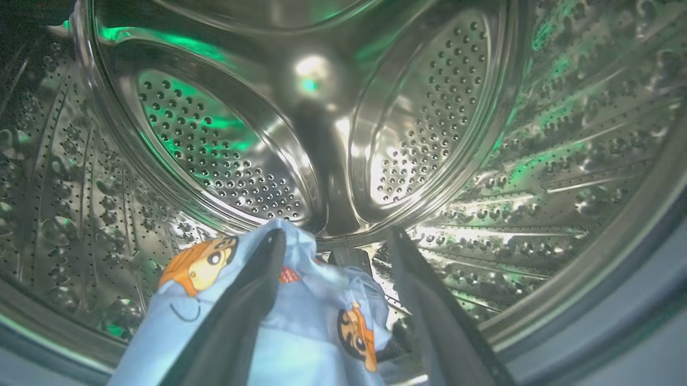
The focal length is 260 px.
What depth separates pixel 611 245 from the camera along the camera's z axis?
5.08 inches

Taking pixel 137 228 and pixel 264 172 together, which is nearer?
pixel 137 228

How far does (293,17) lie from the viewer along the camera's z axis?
282 millimetres

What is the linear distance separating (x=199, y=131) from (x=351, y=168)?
0.709 feet

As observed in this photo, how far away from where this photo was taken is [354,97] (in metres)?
0.335

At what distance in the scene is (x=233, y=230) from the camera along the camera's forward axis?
0.390 meters

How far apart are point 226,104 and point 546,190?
0.388m

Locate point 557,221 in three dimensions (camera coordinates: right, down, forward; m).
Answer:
(0.213, 0.015, 0.255)

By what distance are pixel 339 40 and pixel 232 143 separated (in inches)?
7.65

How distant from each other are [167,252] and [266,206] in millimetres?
152

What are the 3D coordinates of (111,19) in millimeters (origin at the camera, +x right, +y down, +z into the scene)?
(-247, -200, 263)

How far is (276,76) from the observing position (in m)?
0.312

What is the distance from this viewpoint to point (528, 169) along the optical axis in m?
0.303

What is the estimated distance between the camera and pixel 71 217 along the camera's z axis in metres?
0.238

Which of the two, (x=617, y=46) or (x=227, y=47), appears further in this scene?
(x=227, y=47)

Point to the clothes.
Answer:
[300,321]

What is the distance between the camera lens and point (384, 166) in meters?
0.406

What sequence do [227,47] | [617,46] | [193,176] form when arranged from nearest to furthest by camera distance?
[617,46] < [227,47] < [193,176]
